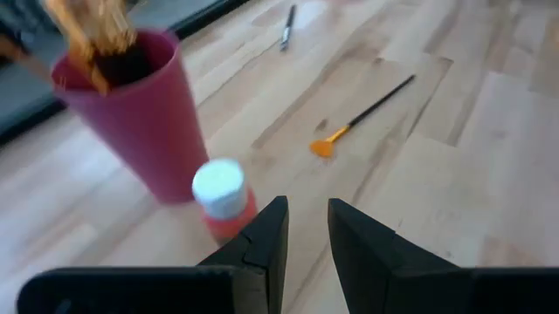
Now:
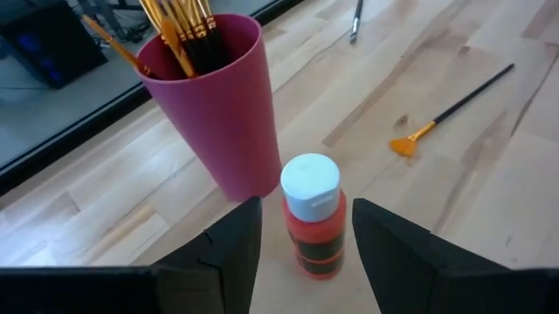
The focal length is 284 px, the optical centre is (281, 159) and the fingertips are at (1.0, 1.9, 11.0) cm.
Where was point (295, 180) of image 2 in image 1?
[206, 184]
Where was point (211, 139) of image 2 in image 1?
[134, 149]
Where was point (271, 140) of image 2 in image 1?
[198, 147]
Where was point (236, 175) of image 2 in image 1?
[164, 181]
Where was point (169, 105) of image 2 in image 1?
[89, 119]
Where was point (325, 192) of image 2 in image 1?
[230, 193]
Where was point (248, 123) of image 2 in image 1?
[170, 133]
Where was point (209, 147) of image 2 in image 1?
[135, 157]
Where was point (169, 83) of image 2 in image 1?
[85, 100]
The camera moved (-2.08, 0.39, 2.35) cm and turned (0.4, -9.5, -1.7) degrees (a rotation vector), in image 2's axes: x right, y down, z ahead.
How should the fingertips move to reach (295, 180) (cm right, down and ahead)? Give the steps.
Same point in image 1: (206, 184)
Lens distortion: small
Corrected for the turn = (206, 184) rotated by (-0.4, 9.5, 1.7) degrees = (254, 184)
Shift in x = 254 - 295 = -41 px
Pixels from centre = 254 - 281 = -27 px
Depth = (focal length * move right - pixels from centre * move ahead) / shift = (284 * (-2.08) - (-27) * 2.35) / (-41) = (-590.72 - (-63.45)) / (-41) = -527.27 / (-41) = 12.9 cm
Right of the camera = (x - centre x) * depth / focal length = (295 - 281) * 12.9 / 284 = 0.6 cm
Down from the camera = (y - centre y) * depth / focal length = (180 - 159) * 12.9 / 284 = 1.0 cm
Offset = (right, down, depth) - fingertips = (0.6, 1.0, 12.9) - (1.0, 1.9, 11.0) = (-0.4, -0.9, 1.9) cm
Between the fingers? no
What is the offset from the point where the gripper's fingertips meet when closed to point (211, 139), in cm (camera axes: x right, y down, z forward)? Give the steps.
Same point in image 1: (134, 149)
Lens distortion: small
Corrected for the turn = (134, 149) rotated by (-0.4, 9.5, 1.7) degrees = (190, 148)
Shift in x = 190 - 211 = -21 px
Pixels from centre = 190 - 281 = -91 px
Depth = (focal length * move right - pixels from centre * move ahead) / shift = (284 * (-2.08) - (-91) * 2.35) / (-21) = (-590.72 - (-213.85)) / (-21) = -376.87 / (-21) = 17.9 cm
Right of the camera = (x - centre x) * depth / focal length = (211 - 281) * 17.9 / 284 = -4.4 cm
Down from the camera = (y - centre y) * depth / focal length = (139 - 159) * 17.9 / 284 = -1.3 cm
Offset = (right, down, depth) - fingertips = (-4.4, -1.3, 17.9) - (1.0, 1.9, 11.0) = (-5.4, -3.2, 6.9) cm
Between the fingers? no
